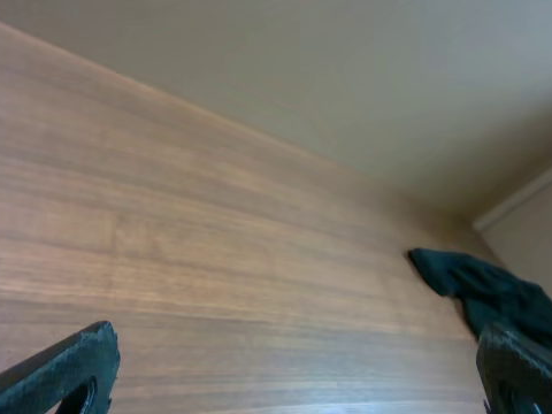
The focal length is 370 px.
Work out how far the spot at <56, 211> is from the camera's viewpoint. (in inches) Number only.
13.0
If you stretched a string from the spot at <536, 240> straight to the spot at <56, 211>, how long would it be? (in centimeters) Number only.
103.6
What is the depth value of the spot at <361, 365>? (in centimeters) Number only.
39.5
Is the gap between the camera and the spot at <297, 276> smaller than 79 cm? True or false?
True
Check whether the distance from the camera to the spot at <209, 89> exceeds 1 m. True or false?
False
